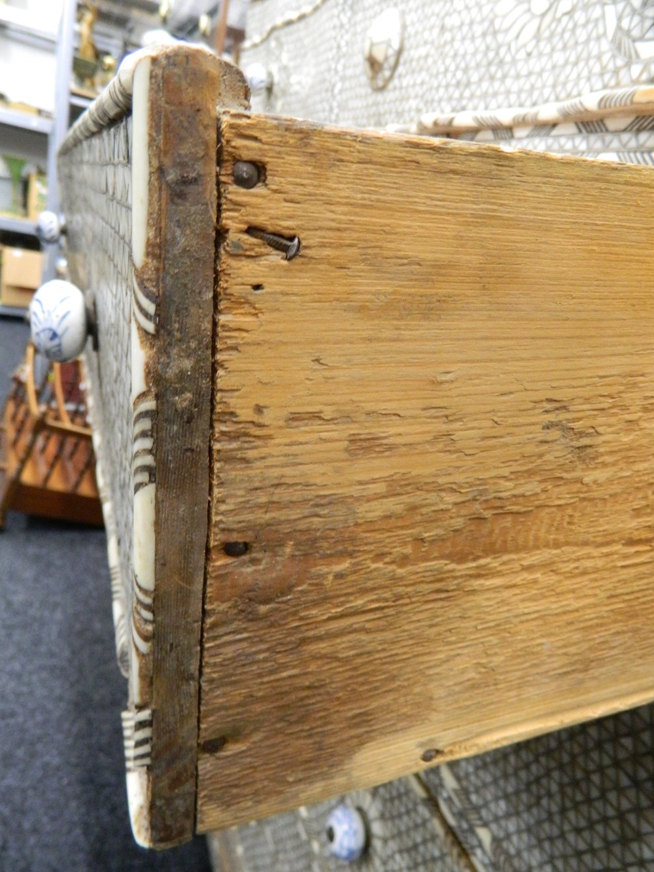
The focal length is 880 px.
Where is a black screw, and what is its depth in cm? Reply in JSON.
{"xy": [277, 241], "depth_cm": 22.1}
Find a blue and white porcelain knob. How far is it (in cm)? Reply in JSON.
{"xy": [59, 320], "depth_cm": 39.3}
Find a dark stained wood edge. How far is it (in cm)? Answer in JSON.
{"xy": [183, 411], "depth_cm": 22.6}
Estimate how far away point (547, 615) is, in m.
0.318
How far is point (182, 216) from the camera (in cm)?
21.1
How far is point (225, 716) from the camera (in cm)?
26.9
